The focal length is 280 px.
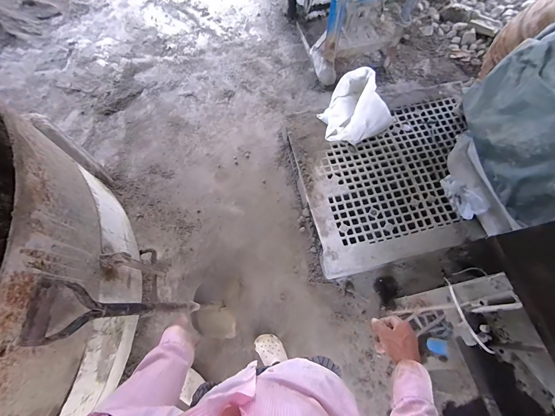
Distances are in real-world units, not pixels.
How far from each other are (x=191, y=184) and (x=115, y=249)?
92.7 cm

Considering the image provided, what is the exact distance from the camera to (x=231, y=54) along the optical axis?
2202mm

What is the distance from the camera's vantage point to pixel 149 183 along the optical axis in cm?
170.7

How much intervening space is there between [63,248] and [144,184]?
117.3 centimetres

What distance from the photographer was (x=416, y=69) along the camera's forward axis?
2080 millimetres

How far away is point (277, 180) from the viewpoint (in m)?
1.712

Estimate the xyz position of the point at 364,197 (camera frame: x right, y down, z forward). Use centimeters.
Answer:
(47.6, -5.9, 150.7)

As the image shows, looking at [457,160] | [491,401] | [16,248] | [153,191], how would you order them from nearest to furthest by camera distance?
1. [16,248]
2. [491,401]
3. [457,160]
4. [153,191]

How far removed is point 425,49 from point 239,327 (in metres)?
2.404

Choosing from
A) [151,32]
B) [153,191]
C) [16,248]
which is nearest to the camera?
[16,248]

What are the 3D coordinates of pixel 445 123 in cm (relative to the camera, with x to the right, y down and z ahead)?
(102.2, -51.6, 168.2)

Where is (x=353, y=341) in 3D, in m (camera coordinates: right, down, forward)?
(0.384, 0.670, 1.386)

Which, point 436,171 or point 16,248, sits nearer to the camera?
point 16,248

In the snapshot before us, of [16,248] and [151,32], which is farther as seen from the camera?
[151,32]

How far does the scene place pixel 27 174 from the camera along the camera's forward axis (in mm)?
567

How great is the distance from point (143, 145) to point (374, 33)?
1.731 meters

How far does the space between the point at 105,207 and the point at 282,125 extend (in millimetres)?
1288

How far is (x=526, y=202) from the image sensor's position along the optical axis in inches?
42.19

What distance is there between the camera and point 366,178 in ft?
5.097

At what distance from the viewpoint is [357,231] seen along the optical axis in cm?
143.2

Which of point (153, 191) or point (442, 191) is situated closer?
point (442, 191)

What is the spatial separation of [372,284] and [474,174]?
0.780 m

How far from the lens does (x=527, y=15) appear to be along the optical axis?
5.174 ft
